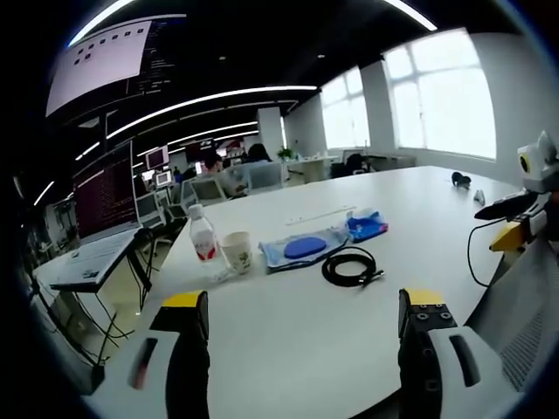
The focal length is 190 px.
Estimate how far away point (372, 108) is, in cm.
276.6
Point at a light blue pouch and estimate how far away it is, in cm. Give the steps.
Location: (334, 237)
Endpoints: (265, 258), (348, 239)
Size in the image = sqrt((348 - 265)^2 + (258 - 239)^2) = 85 px
Real size: about 20.7 cm
Distance from the camera = focal length * real size / size in the image = 190 * 20.7 / 85 = 46.3 cm
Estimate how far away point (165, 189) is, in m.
2.700
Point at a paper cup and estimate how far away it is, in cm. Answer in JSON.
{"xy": [236, 244], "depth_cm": 37.3}
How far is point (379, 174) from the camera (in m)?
1.329
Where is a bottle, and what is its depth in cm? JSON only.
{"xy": [203, 235], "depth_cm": 34.1}
